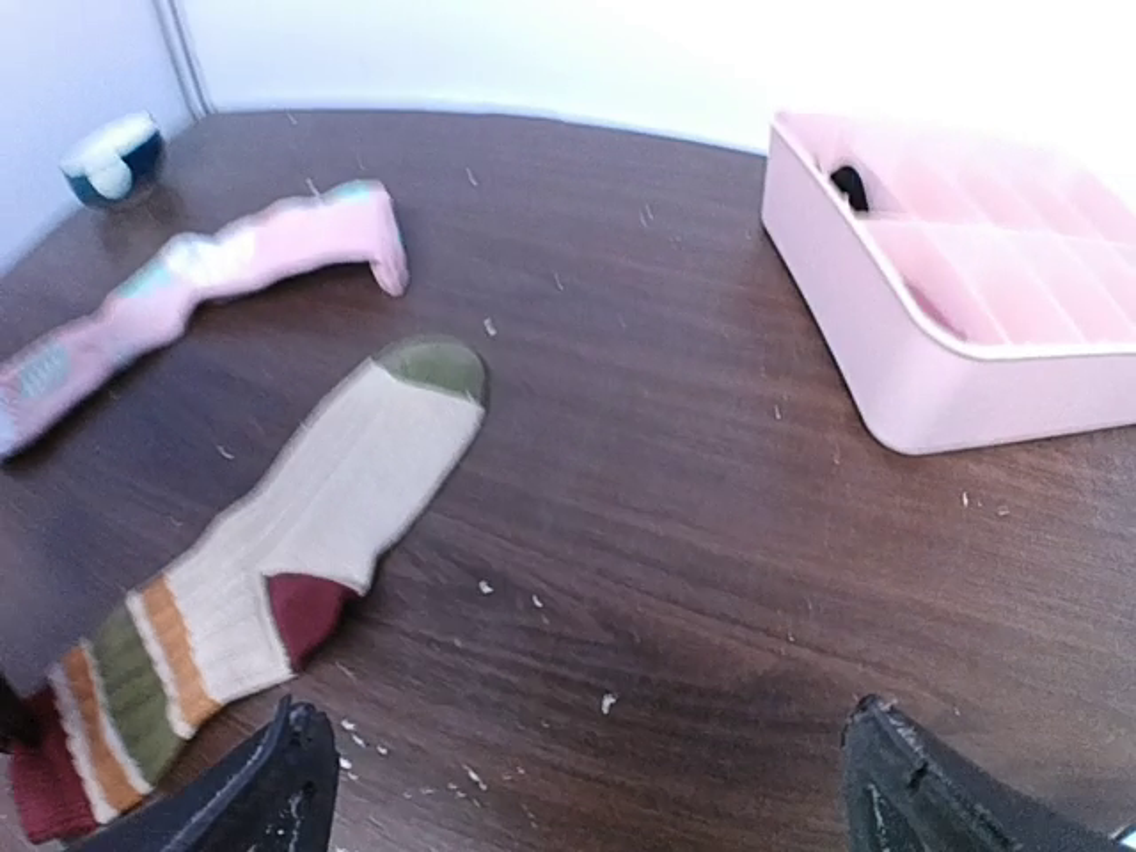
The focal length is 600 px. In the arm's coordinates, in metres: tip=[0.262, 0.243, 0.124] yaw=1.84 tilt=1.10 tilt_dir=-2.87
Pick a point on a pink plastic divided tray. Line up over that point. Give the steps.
Pink plastic divided tray: at (890, 364)
Going straight down, the gripper lands at: (594, 795)
Offset right in the image ≈ 0.137 m
Offset up in the image ≈ 0.159 m
Image right, in the arm's axes = (cos(yaw), sin(yaw)) = (cos(1.84), sin(1.84)) = (-0.266, 0.964)
Image up, in the arm's axes = (-sin(yaw), cos(yaw)) = (-0.964, -0.266)
Move = offset right · image right + offset up · image up = 0.137 · (-0.266, 0.964) + 0.159 · (-0.964, -0.266) = (-0.190, 0.090) m
Target = tip + move = (0.262, 0.243) + (-0.190, 0.090) = (0.072, 0.333) m
Distance to move = √((-0.190)² + 0.090²) = 0.210 m
Lined up before the move (within 0.02 m)? 0.210 ≥ 0.02, so no
